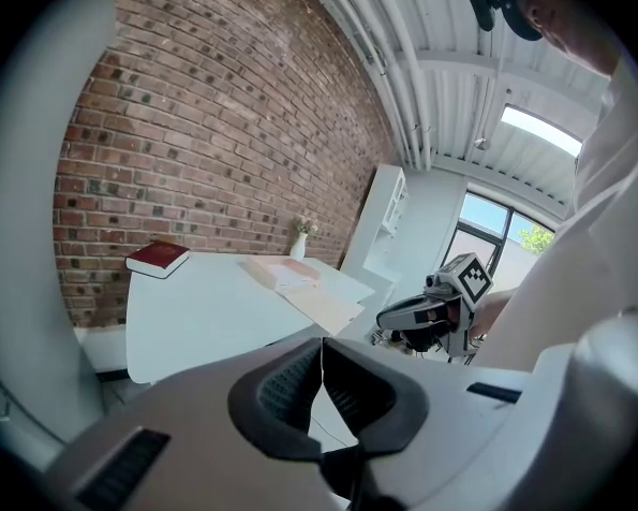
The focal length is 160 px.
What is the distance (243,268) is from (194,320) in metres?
0.429

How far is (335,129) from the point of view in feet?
3.691

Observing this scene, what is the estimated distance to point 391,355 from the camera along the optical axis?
0.077 metres

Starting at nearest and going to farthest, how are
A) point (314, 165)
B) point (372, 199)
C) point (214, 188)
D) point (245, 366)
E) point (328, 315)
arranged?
point (245, 366) < point (328, 315) < point (214, 188) < point (314, 165) < point (372, 199)

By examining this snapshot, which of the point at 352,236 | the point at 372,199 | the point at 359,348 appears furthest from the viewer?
the point at 352,236

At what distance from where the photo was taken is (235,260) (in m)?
0.825

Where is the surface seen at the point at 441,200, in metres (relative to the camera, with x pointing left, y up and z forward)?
(-2.355, 1.091, 2.608)

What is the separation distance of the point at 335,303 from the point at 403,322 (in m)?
0.539

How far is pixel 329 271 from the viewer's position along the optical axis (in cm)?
126.7

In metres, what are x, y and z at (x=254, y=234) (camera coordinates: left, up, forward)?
(0.403, 0.132, 0.980)

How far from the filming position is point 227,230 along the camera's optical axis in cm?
83.2

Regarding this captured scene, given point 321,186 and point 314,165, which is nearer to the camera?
point 314,165

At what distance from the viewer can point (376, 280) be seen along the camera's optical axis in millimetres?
1779

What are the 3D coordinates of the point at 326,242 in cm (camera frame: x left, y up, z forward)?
(-7.8, 14.0, 167.9)

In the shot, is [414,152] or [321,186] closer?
[321,186]

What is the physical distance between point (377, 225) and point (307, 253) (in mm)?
920

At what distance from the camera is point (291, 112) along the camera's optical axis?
2.623ft

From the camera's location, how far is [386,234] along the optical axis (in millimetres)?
2405

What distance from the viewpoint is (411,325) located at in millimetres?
221

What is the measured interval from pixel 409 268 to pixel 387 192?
176.1 centimetres

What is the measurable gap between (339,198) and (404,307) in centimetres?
147.8

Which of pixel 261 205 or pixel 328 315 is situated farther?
pixel 261 205

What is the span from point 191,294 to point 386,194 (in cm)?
197.7
